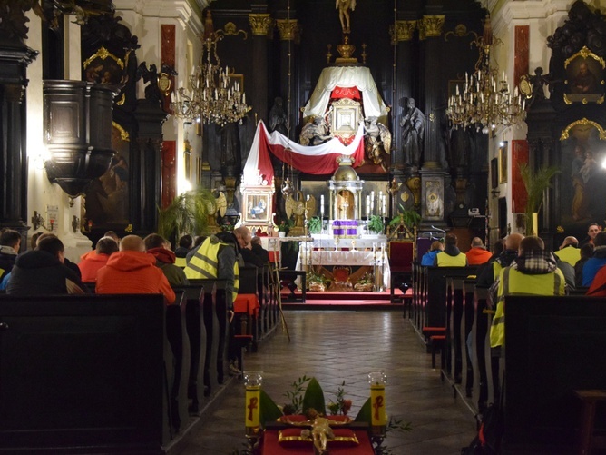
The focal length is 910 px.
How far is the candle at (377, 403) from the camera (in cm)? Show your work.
Endpoints: (377, 371), (378, 435)
Real size ≈ 33.1 cm
Size in the image = √((378 − 377)² + (435 − 371)²) = 64 px
Distance = focal length × real size / size in the image = 910 × 33.1 / 64 = 470.6 cm
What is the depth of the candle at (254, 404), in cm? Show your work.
Endpoints: (252, 371), (252, 436)
Real size ≈ 31.9 cm
Size in the image = 436 − 371 = 65 px
Distance = focal length × real size / size in the image = 910 × 31.9 / 65 = 446.6 cm
